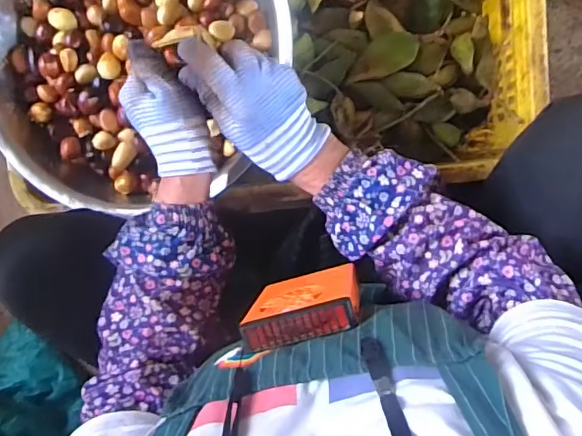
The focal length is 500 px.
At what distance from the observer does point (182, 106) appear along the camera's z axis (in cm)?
41.4

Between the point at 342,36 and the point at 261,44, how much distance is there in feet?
0.55

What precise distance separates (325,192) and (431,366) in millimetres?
184

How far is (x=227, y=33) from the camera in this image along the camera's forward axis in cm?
53.3

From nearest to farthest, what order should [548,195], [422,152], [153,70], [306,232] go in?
[153,70] < [548,195] < [306,232] < [422,152]

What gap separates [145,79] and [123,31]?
0.612 feet

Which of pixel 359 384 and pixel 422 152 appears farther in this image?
pixel 422 152

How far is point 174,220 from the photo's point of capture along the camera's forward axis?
0.43 meters

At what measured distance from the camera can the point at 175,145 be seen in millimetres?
425

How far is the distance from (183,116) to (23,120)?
0.909 feet

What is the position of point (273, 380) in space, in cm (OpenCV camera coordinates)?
(-1.2, 10.8, 33.1)

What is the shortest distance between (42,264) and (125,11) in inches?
11.43

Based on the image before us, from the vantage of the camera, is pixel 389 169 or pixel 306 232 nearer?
pixel 389 169

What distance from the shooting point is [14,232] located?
1.556 feet

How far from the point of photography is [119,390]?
42.4 cm

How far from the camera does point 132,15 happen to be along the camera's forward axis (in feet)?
1.83

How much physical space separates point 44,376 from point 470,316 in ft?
2.91

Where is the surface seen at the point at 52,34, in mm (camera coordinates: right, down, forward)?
(-272, -209, 570)

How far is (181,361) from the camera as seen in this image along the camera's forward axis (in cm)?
45.2

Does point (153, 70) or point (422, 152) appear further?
point (422, 152)

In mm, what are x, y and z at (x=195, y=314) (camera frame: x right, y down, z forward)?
(-87, 88, 457)

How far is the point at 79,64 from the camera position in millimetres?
560

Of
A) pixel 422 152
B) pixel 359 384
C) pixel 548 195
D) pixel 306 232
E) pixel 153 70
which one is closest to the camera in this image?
pixel 359 384
